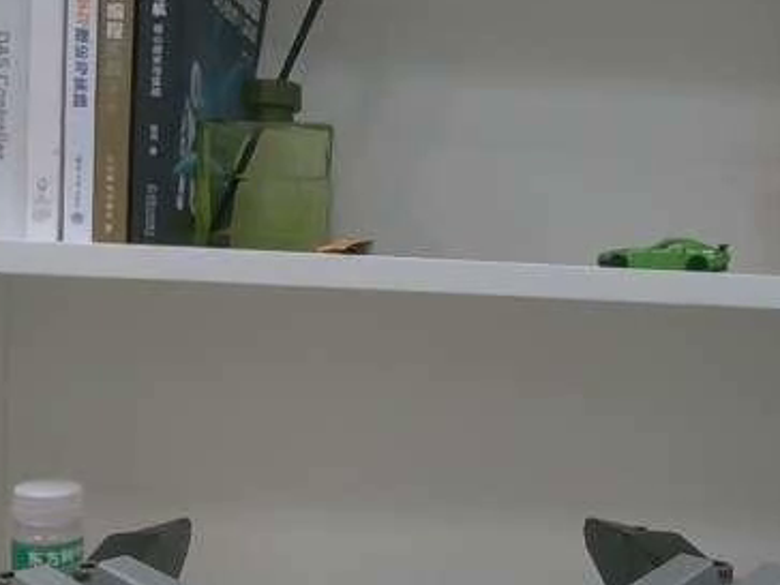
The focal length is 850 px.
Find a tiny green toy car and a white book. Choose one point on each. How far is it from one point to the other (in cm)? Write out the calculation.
Tiny green toy car: pixel (678, 253), depth ≈ 52.5 cm
White book: pixel (78, 170), depth ≈ 49.3 cm
Difference in the image plane ≈ 36.6 cm
Depth difference = 52.5 - 49.3 = 3.2 cm
Distance = √(difference in the image plane² + depth difference²) = √(36.6² + 3.2²) = 36.7 cm
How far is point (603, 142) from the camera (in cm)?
69.1
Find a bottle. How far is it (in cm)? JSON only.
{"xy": [279, 157], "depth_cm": 55.7}
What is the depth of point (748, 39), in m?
0.688
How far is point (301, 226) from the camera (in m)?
0.559
